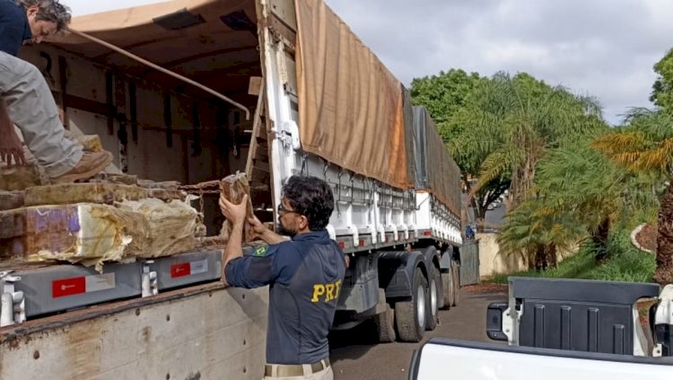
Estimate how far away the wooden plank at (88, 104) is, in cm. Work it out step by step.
Edges: (63, 99), (107, 109)
True span ≈ 42.4 cm
Span in the image = sqrt((107 - 63)^2 + (109 - 99)^2) = 45 px
Focal length ≈ 740 px
Depth = focal length * true span / span in the image = 740 * 42.4 / 45 = 697.2 cm
